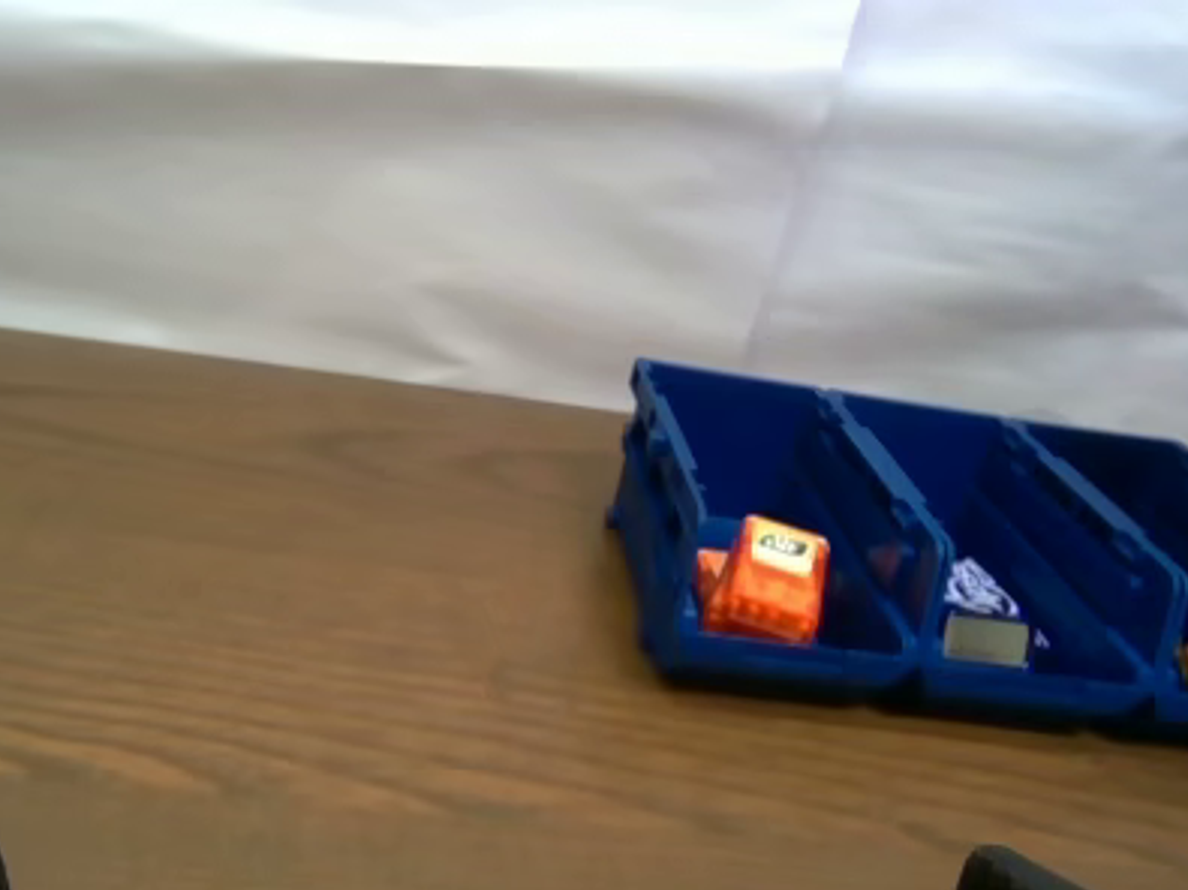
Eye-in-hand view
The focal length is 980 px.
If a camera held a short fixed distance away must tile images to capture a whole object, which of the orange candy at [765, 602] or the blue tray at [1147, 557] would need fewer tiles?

the orange candy

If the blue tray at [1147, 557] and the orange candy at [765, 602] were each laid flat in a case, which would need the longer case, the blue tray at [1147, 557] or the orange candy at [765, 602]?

the blue tray

